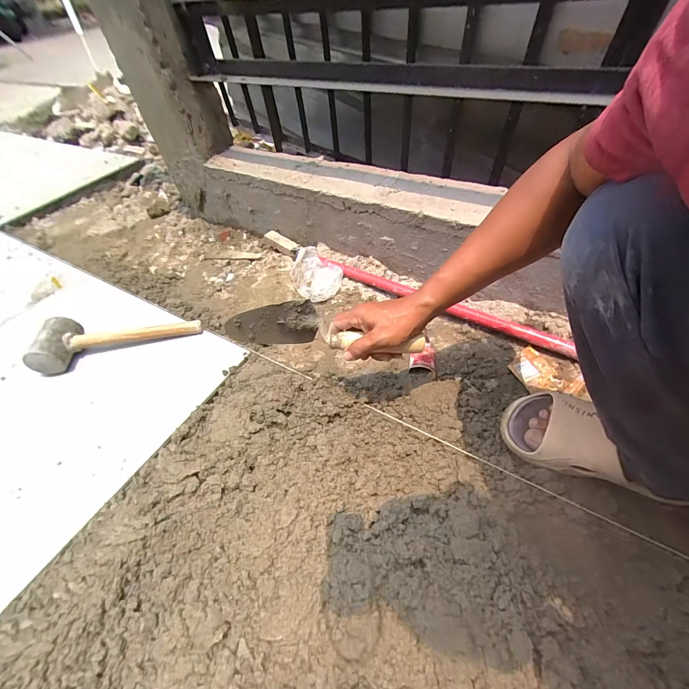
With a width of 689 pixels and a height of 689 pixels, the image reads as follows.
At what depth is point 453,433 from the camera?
0.513 meters

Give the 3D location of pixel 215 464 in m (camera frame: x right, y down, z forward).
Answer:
(-0.190, 0.178, 0.493)

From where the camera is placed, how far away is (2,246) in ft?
2.932

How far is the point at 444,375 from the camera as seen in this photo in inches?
23.55

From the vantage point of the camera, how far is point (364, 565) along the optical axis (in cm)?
38.6

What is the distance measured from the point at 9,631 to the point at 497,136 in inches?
52.27

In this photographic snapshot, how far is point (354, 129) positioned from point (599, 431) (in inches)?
46.51

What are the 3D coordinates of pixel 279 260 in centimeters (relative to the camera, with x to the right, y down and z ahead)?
(-15.9, -20.6, 81.7)

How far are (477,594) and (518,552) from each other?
0.090 meters

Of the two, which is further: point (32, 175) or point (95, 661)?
point (32, 175)

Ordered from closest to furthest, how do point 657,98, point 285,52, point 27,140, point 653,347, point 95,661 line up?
point 657,98, point 653,347, point 95,661, point 285,52, point 27,140

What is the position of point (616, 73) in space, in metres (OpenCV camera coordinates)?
(0.339, -0.337, 0.414)

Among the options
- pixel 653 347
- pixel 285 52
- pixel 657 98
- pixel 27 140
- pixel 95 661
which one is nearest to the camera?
pixel 657 98

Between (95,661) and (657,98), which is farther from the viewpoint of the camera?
(95,661)

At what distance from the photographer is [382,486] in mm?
475

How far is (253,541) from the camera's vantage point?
0.440 metres

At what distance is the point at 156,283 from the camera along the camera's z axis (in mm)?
789

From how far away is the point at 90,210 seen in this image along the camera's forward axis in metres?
1.052

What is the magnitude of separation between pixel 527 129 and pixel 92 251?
3.979 feet

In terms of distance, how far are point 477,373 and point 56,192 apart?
1.344m

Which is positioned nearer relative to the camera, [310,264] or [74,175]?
[310,264]

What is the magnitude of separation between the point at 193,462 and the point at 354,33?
96.9cm

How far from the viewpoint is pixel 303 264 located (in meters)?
0.761
